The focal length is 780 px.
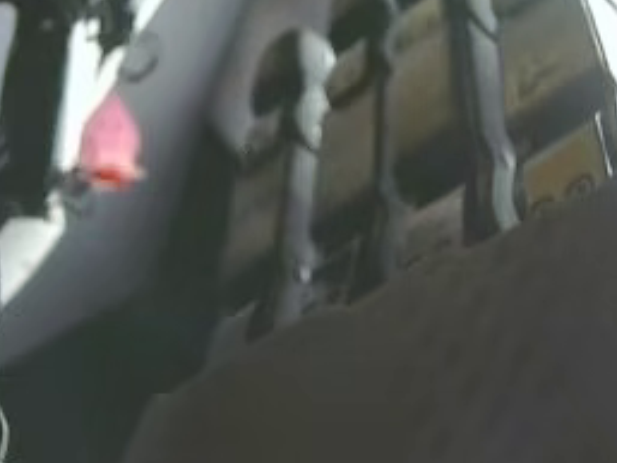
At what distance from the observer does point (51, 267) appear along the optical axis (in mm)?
649

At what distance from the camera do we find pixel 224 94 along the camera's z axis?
60.7cm

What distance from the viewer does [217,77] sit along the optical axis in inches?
23.10

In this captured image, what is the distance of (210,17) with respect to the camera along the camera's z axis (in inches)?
20.06

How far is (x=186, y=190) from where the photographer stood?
72.2 centimetres

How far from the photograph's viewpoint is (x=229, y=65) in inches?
22.92

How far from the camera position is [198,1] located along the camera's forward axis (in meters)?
0.484

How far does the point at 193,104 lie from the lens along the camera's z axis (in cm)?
59.1

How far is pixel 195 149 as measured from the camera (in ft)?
2.176
